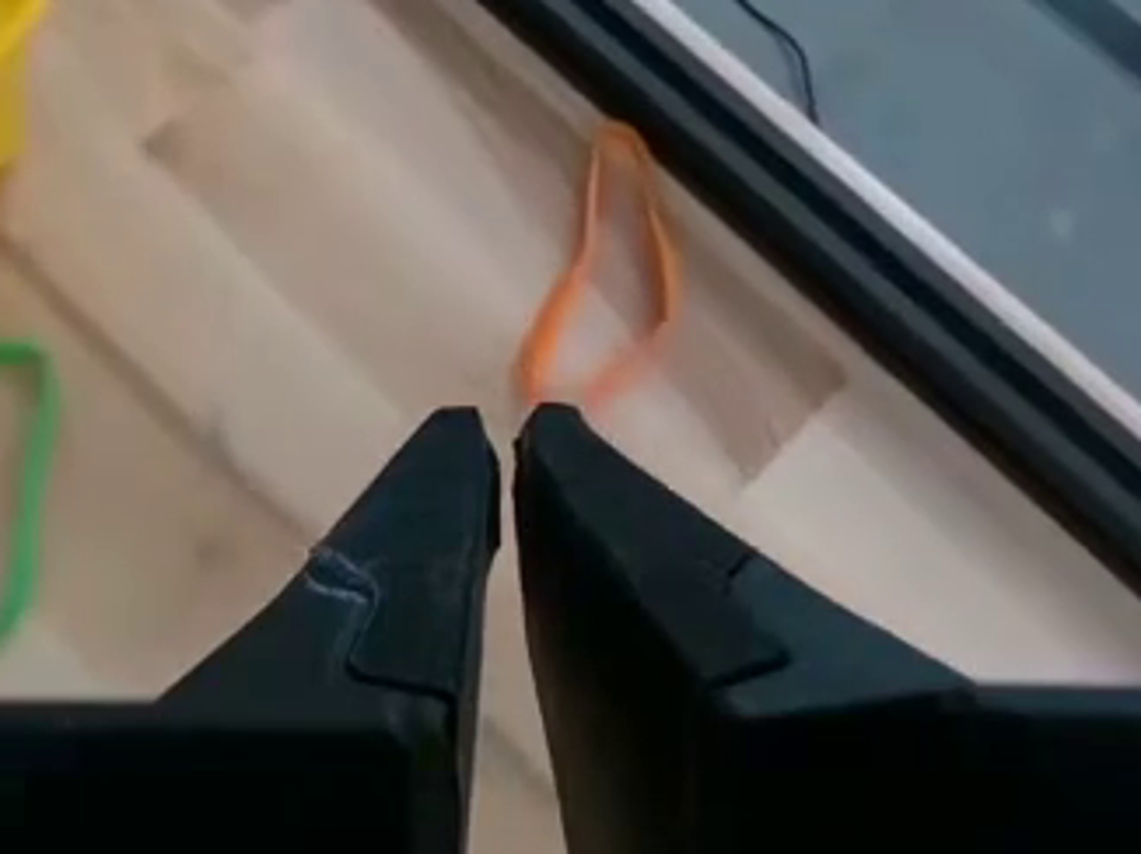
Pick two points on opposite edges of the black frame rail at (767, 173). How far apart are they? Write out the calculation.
Real size ≈ 3.5 cm
Edges: (726, 222), (810, 124)
Apparent size = √((810 − 726)² + (222 − 124)²) = 129 px
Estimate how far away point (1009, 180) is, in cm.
132.1
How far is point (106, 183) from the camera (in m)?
0.283
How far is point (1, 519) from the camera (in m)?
0.249
